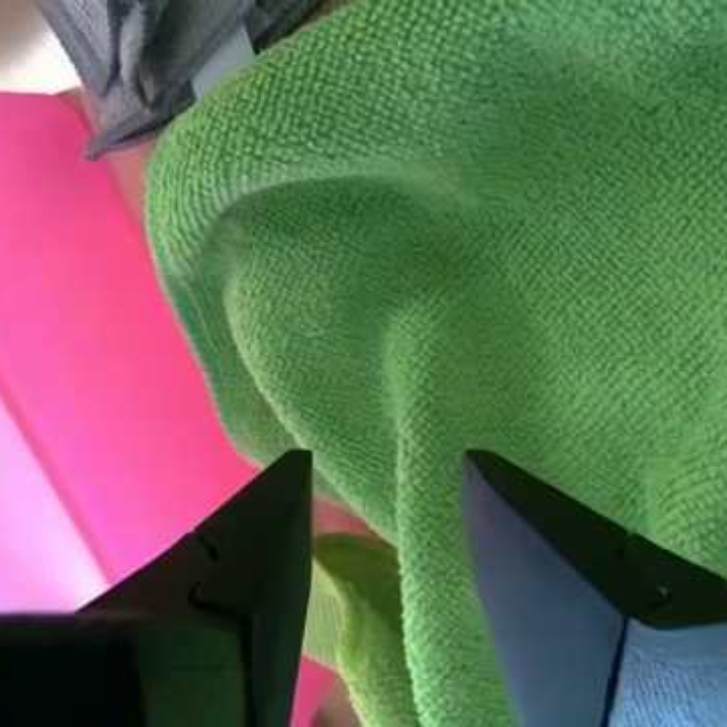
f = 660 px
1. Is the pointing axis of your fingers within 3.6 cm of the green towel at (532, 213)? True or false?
false
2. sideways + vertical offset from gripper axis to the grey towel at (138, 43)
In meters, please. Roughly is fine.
It's 0.06 m left and 0.08 m up.
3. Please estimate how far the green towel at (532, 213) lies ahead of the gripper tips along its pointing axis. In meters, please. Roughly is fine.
About 0.04 m, forward only.
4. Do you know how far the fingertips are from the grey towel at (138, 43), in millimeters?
Roughly 129 mm.
